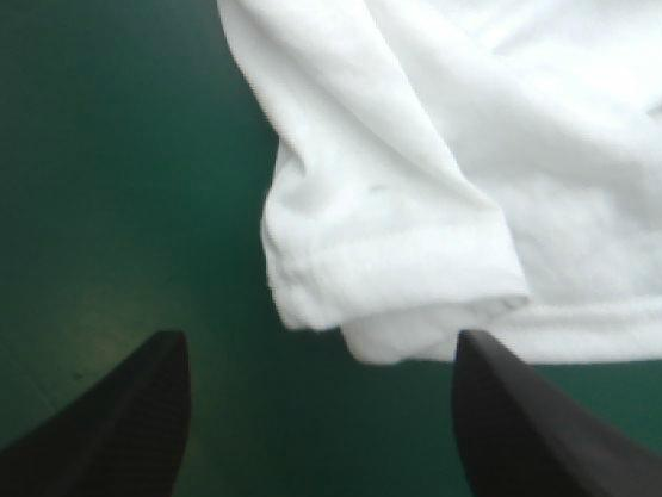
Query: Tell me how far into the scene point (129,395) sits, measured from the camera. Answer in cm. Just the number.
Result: 9.0
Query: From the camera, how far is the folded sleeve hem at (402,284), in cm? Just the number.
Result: 15.7
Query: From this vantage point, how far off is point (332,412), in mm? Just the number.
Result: 181
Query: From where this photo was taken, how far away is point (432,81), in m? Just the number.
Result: 0.157
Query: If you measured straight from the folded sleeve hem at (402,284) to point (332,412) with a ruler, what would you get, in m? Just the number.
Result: 0.051
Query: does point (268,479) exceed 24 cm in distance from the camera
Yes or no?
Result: No.
